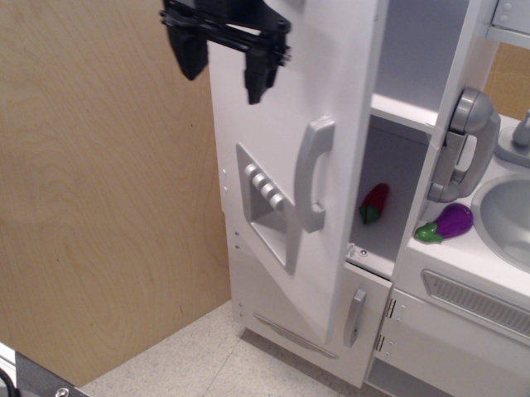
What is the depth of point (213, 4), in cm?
31.7
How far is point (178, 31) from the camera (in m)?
0.348
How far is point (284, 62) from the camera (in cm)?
33.4
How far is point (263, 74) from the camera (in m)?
0.339
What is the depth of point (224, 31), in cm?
34.3
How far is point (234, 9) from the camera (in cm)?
32.1
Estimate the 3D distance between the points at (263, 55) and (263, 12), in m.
0.027
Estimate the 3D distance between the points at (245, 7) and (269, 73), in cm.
5.4
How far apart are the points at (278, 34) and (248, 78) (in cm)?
4.3
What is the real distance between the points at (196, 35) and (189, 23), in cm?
2.1
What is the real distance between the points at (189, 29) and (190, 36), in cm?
0.7
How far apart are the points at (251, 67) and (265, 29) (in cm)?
3.0
